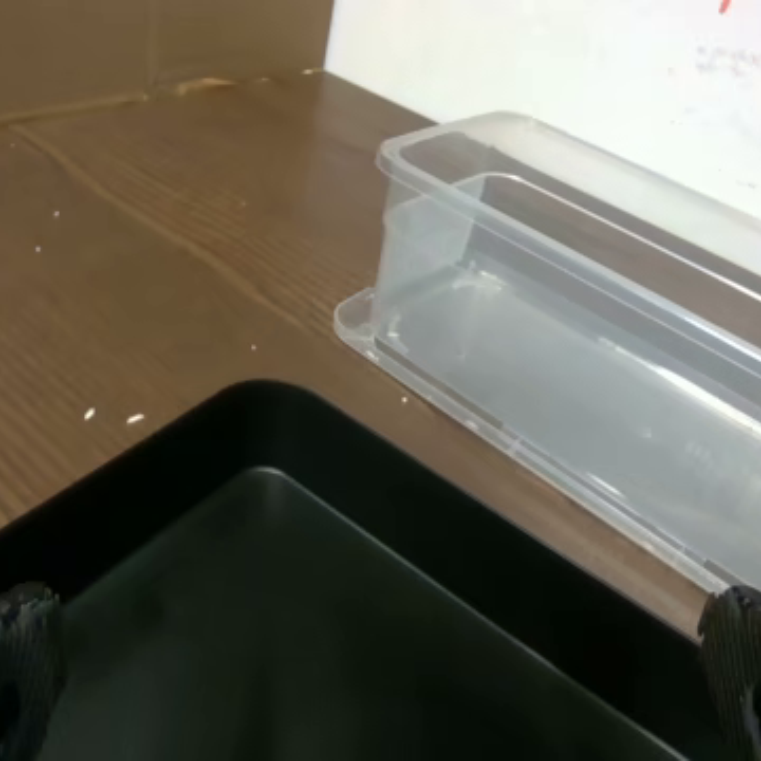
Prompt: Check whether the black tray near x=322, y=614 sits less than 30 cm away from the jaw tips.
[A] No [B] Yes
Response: B

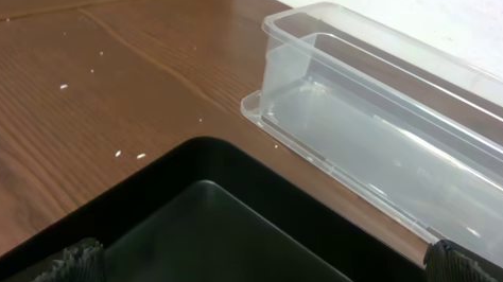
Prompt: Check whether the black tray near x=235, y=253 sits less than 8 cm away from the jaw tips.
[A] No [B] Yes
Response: A

